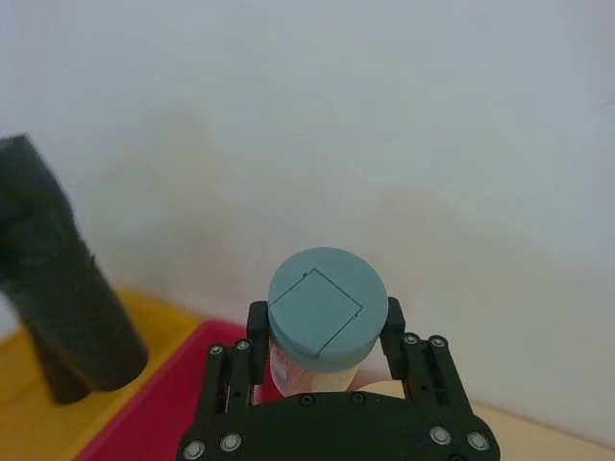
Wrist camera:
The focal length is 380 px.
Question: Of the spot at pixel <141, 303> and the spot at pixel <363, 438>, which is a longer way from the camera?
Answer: The spot at pixel <141, 303>

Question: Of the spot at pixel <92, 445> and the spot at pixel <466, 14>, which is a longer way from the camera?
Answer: The spot at pixel <92, 445>

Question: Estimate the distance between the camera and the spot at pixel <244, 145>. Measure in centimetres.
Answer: Approx. 33.4 centimeters

